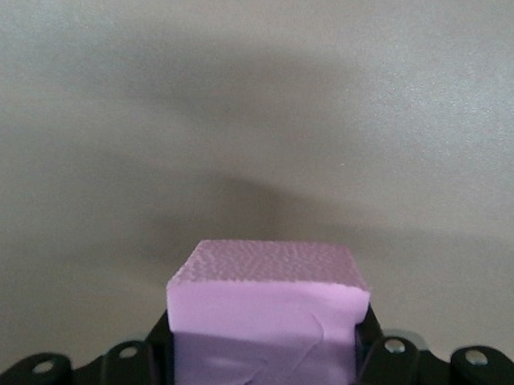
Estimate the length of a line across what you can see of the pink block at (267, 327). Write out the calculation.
Physical size ≈ 5.2 cm
Edge pixels: (170, 327), (353, 327)
Size in pixels = 353 − 170 = 183 px
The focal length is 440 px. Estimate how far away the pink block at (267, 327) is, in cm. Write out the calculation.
Depth = focal length × physical size ÷ size in pixels = 440 × 5.2 ÷ 183 = 12.5 cm
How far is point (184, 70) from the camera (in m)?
0.24
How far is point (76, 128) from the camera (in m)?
0.26
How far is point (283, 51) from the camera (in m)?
0.24
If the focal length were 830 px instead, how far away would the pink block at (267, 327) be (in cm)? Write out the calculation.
Depth = focal length × physical size ÷ size in pixels = 830 × 5.2 ÷ 183 = 23.6 cm
